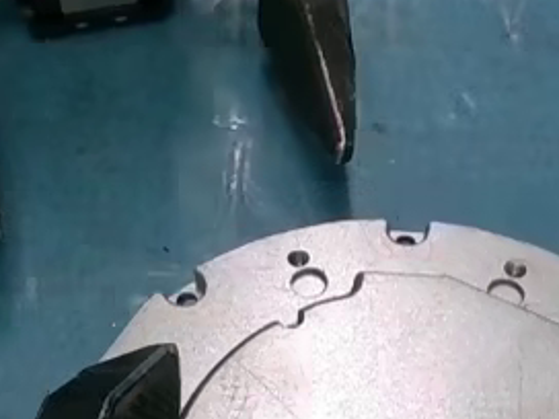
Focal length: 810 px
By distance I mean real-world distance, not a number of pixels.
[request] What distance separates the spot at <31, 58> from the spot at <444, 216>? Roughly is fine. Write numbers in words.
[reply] ten centimetres
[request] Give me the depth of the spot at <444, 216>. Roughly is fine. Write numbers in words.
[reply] sixteen centimetres
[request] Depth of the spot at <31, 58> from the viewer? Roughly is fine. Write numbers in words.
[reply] twenty centimetres
